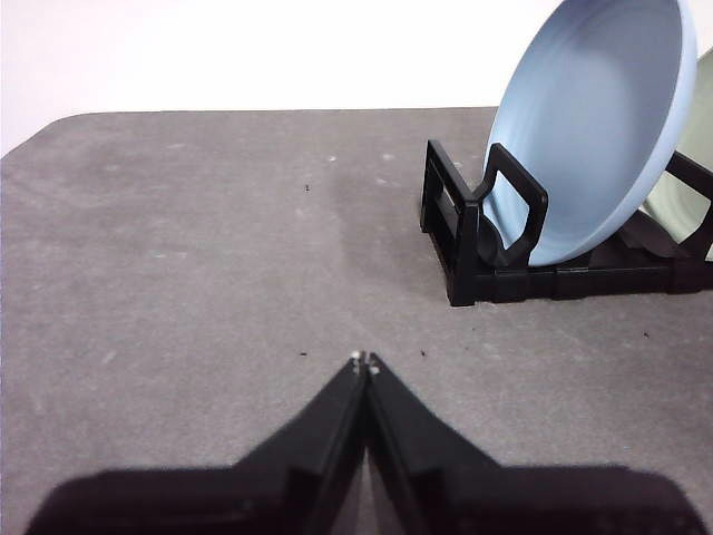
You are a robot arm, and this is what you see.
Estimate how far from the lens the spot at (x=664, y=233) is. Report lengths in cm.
38.5 centimetres.
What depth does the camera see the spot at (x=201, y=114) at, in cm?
69.1 centimetres.
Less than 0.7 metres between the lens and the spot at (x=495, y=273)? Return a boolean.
True
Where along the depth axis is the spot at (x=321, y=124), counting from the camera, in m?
0.658 metres.
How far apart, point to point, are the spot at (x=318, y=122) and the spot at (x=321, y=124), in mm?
12 millimetres.
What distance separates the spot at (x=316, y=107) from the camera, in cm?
72.7 centimetres.
